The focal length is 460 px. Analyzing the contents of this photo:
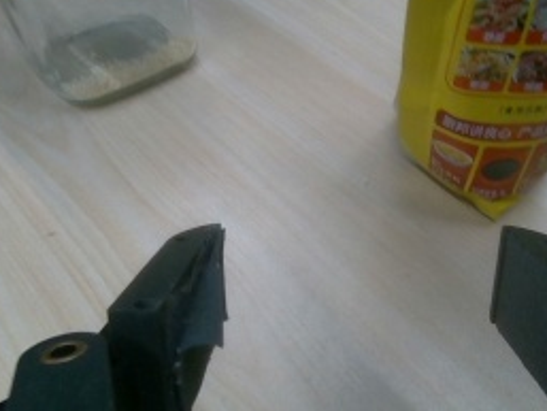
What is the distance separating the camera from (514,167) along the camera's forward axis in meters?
0.156

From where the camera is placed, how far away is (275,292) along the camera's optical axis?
0.525ft

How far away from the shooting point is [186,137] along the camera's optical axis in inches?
8.29

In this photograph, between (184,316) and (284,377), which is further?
(284,377)

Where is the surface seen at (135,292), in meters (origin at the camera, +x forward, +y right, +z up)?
(0.073, -0.021, -0.013)

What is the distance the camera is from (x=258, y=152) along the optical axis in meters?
0.203

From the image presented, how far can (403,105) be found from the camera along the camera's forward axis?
0.558 ft

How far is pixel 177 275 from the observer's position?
3.04 inches

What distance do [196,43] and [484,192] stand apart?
17.1 centimetres

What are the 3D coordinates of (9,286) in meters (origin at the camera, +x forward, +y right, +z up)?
(0.166, -0.090, -0.028)

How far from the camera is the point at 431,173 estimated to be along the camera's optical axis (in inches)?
7.37

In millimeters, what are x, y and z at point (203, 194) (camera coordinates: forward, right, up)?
(189, -27, 4)

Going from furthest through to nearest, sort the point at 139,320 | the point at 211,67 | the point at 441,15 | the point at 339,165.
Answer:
the point at 211,67 > the point at 339,165 > the point at 441,15 > the point at 139,320

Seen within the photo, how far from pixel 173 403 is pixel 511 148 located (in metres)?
0.133

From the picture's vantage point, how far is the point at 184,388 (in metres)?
0.073

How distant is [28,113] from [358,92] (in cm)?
15.5

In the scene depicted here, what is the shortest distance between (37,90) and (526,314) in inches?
9.21

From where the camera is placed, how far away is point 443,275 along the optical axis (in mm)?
161

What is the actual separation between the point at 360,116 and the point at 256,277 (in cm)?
9.7

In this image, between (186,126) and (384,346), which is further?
(186,126)

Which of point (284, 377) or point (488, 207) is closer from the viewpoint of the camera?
point (284, 377)

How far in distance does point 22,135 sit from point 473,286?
0.653 feet

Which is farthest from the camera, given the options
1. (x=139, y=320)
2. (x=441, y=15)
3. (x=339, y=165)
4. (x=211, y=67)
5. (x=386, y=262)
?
(x=211, y=67)
